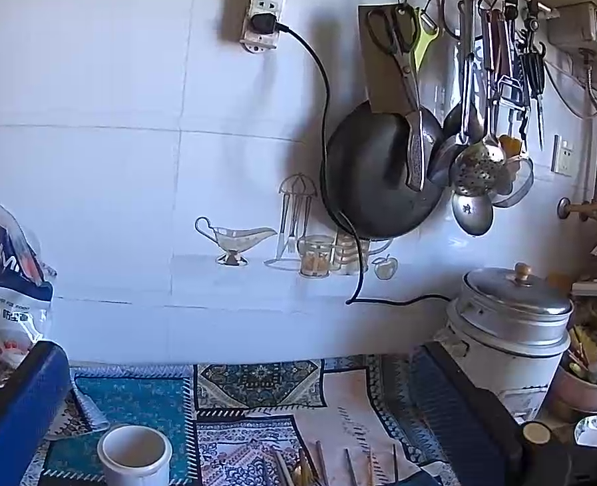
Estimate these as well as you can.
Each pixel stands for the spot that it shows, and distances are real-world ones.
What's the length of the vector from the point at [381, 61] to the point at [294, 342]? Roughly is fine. 506 millimetres
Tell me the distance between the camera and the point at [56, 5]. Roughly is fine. 482 millimetres
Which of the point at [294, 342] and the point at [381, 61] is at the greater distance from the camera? the point at [294, 342]
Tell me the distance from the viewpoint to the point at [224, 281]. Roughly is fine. 678 millimetres
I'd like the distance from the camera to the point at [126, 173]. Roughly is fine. 589 millimetres
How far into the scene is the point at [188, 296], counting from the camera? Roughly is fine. 670 millimetres
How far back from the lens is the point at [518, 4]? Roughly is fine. 610 millimetres
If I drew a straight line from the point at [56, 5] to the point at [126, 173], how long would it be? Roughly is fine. 310 millimetres
